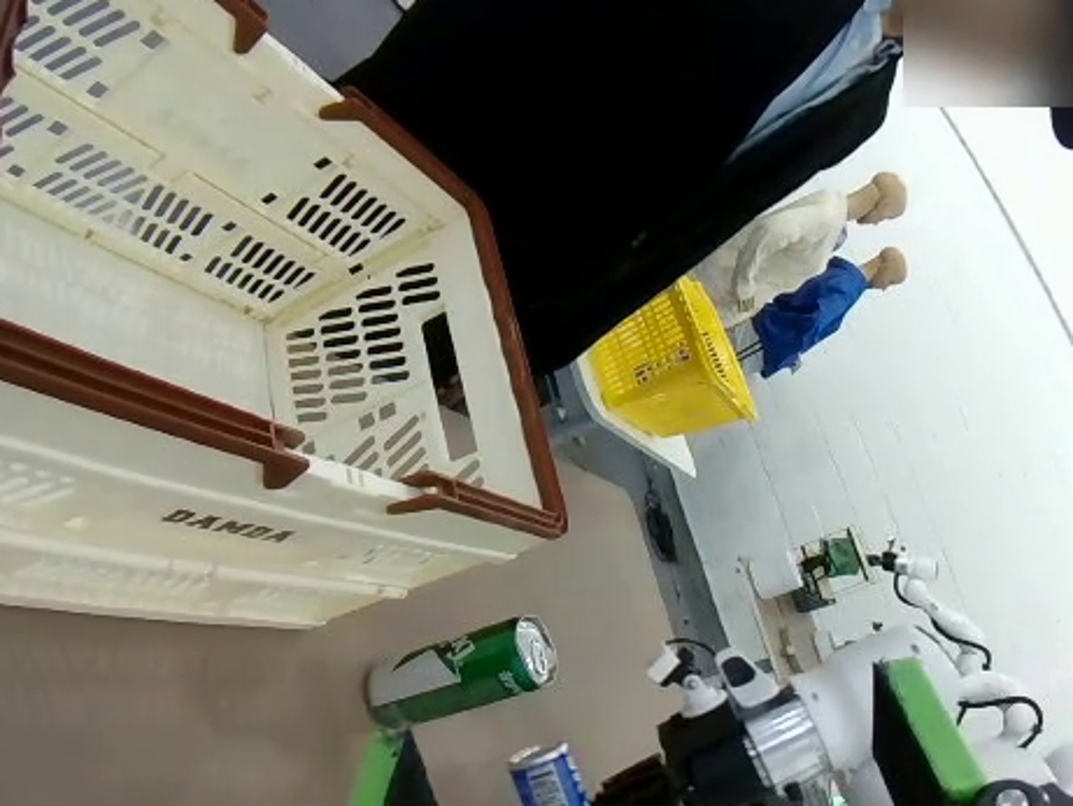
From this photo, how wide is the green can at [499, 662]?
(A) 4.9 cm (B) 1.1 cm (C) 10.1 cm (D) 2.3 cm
(A) 4.9 cm
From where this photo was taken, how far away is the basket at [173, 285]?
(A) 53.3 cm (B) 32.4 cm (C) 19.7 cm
(A) 53.3 cm
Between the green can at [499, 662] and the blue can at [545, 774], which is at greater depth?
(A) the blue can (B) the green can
(A) the blue can
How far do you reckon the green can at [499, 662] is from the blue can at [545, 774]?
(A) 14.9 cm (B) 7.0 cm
(A) 14.9 cm
